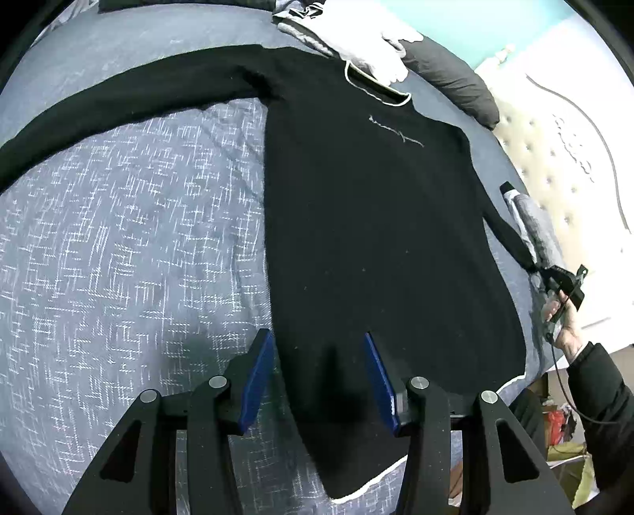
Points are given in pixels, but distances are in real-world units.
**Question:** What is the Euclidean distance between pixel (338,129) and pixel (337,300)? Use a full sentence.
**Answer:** The distance of pixel (338,129) from pixel (337,300) is about 21.6 centimeters.

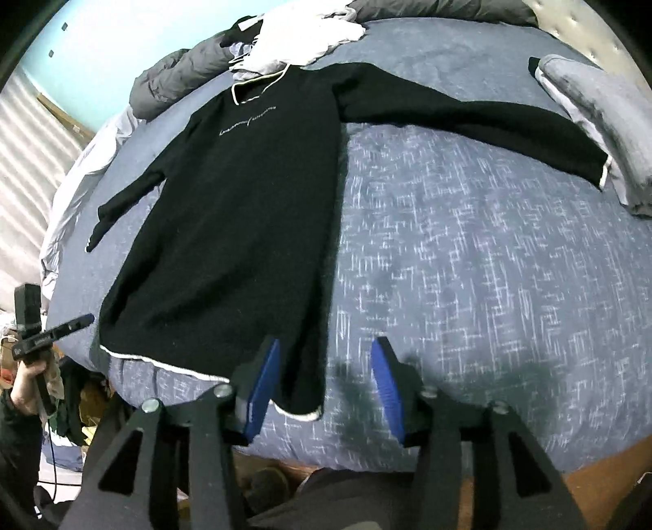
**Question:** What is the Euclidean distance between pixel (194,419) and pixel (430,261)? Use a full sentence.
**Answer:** The distance of pixel (194,419) from pixel (430,261) is about 17.7 centimeters.

